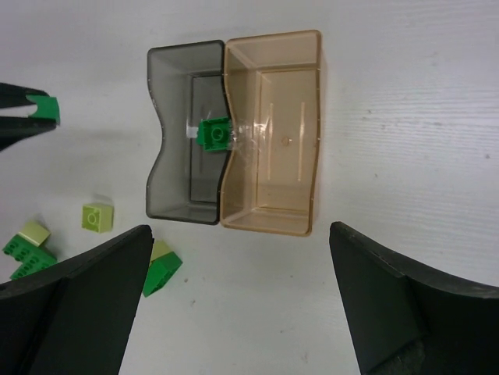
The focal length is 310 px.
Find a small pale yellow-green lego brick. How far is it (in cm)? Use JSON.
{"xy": [32, 232], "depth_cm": 42.8}
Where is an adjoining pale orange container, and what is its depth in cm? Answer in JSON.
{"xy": [270, 70], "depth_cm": 30.9}
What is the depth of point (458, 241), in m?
0.264
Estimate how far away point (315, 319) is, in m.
0.314
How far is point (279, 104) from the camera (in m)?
0.311
